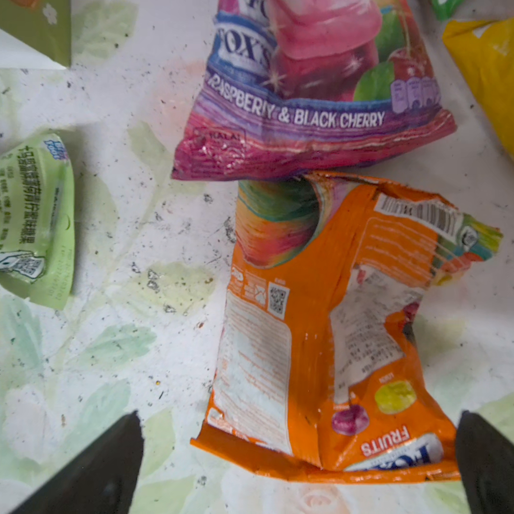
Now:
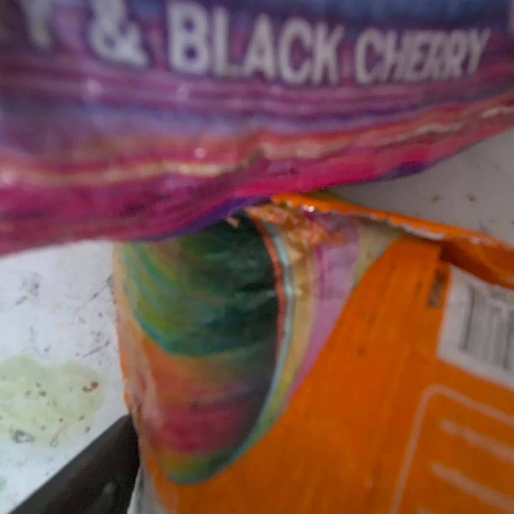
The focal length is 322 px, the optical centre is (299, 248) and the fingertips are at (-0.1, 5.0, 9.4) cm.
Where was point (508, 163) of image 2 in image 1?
[427, 167]
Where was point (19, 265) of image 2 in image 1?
[182, 214]
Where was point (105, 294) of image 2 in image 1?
[222, 230]
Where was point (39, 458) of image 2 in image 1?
[176, 322]
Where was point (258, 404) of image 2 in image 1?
[313, 230]
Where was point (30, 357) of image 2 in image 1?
[181, 263]
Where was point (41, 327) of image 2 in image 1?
[188, 246]
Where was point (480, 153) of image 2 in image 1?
[411, 161]
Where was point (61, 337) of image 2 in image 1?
[197, 252]
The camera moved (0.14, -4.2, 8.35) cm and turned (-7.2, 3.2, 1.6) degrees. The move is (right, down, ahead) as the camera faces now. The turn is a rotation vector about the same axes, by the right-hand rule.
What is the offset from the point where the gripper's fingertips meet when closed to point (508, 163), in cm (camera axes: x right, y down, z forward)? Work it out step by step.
Same point in image 1: (427, 167)
Lens distortion: small
Corrected for the turn = (427, 167) rotated by (7.2, -3.2, -1.6) degrees = (408, 121)
Disparity in x = 408 - 508 = -100 px
Pixels from centre = 408 - 299 = 109 px
Depth = (focal length · move right - pixels from centre · move ahead) / disparity = (322 · 0.14 - 109 · 8.35) / (-100) = (45.08 - 910.15) / (-100) = -865.07 / (-100) = 8.7 cm
Right of the camera ≈ 5.6 cm
Down from the camera ≈ -2.1 cm
Offset = (right, down, depth) - fingertips = (5.6, -2.1, 8.7) - (-0.1, 5.0, 9.4) = (5.7, -7.1, -0.7) cm
Between the fingers? no
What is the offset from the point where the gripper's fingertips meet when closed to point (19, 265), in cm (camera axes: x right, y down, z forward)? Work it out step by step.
Same point in image 1: (182, 214)
Lens distortion: small
Corrected for the turn = (182, 214) rotated by (7.2, -3.2, -1.6) degrees = (157, 175)
Disparity in x = 157 - 19 = 138 px
Pixels from centre = 157 - 299 = -142 px
Depth = (focal length · move right - pixels from centre · move ahead) / disparity = (322 · 0.14 - (-142) · 8.35) / 138 = (45.08 - (-1185.7)) / 138 = 1230.78 / 138 = 8.9 cm
Right of the camera = (x - centre x) · depth / focal length = (19 - 299) · 8.9 / 322 = -7.7 cm
Down from the camera = (y - centre y) · depth / focal length = (265 - 248) · 8.9 / 322 = 0.5 cm
Offset = (right, down, depth) - fingertips = (-7.7, 0.5, 8.9) - (-0.1, 5.0, 9.4) = (-7.6, -4.5, -0.5) cm
Between the fingers? no
